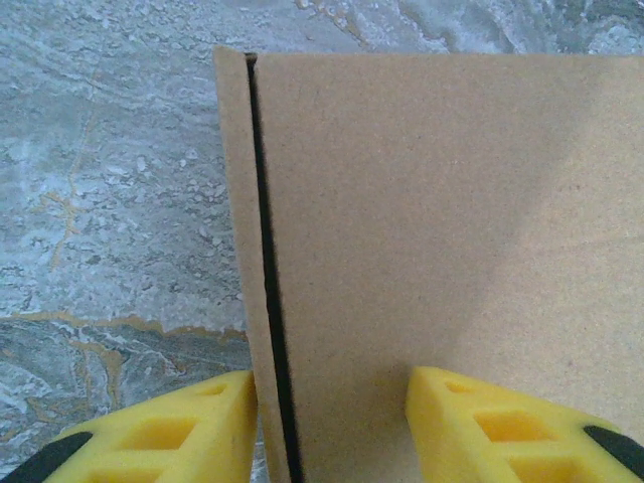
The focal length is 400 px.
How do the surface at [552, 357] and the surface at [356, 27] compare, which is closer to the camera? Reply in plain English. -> The surface at [552, 357] is nearer.
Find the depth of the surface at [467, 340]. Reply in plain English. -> The camera is 0.096 metres from the surface at [467, 340].
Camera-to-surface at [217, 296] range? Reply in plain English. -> Its depth is about 0.116 metres.
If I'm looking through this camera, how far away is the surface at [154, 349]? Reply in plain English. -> Looks like 0.112 metres.
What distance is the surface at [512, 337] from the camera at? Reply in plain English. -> Its depth is about 0.099 metres.
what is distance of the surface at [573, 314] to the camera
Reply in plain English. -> I'd estimate 0.103 metres.
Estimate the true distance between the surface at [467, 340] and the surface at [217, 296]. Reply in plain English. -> It comes to 0.070 metres.
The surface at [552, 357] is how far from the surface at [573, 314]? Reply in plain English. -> Straight line: 0.013 metres.
